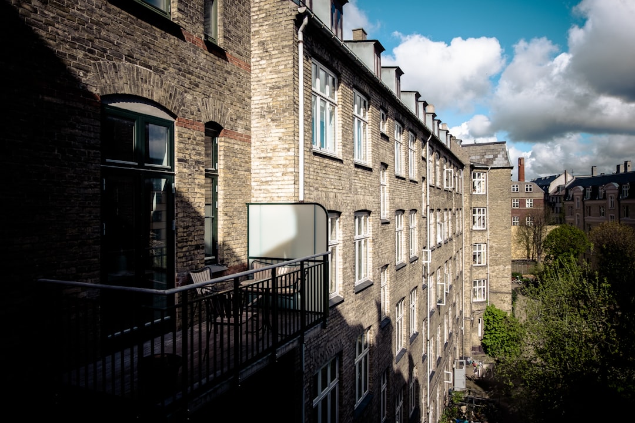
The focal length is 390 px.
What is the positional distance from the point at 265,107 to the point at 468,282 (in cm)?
2853

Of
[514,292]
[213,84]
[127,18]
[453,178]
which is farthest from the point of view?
[514,292]

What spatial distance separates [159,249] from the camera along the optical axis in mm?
5988

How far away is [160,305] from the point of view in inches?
233

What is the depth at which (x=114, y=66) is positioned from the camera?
5.12m

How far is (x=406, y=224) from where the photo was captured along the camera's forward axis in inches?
595

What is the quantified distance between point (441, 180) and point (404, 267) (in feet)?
33.4

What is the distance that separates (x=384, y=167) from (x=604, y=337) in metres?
11.1

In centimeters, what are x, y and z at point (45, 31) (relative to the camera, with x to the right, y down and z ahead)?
(-303, -201, 439)

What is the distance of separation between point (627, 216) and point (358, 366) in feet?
179

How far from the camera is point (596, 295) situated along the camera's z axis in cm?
1720

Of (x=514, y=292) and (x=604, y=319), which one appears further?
(x=514, y=292)

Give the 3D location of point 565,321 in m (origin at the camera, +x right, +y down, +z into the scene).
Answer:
(10.41, 4.62, 16.48)

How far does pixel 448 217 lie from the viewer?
24406 millimetres

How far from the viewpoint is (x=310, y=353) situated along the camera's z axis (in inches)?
303

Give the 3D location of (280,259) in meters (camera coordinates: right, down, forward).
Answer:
(-0.71, 0.92, 7.46)

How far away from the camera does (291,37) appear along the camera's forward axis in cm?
756

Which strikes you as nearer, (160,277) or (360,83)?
(160,277)

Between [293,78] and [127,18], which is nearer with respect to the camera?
[127,18]

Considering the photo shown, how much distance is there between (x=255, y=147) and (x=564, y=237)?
4744cm

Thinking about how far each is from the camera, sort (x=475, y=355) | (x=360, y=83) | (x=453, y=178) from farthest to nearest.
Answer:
(x=475, y=355) > (x=453, y=178) > (x=360, y=83)

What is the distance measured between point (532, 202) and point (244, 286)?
77857 millimetres

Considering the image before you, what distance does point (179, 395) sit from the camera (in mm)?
3824
